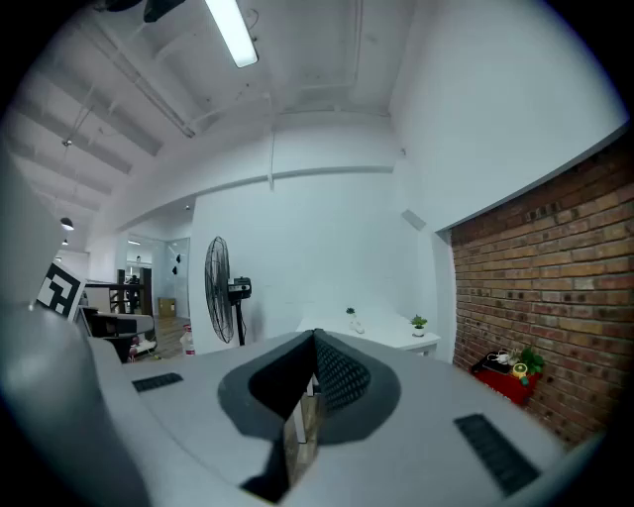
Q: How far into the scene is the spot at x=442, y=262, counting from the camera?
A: roughly 100.3 cm
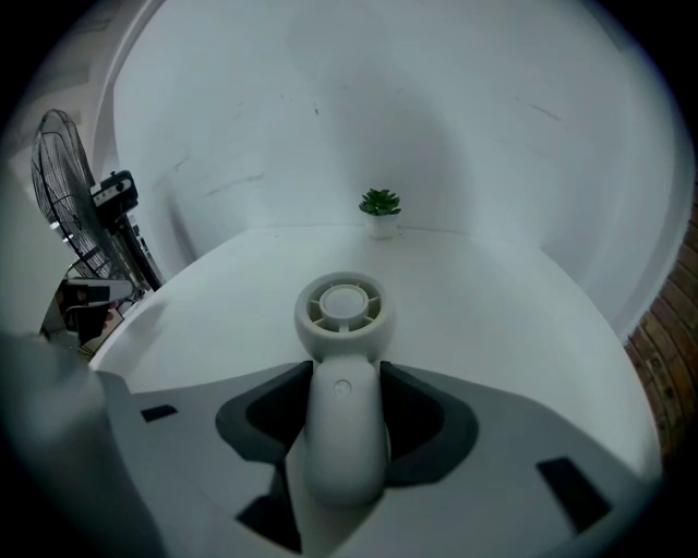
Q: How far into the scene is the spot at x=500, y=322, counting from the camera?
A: roughly 12.7 cm
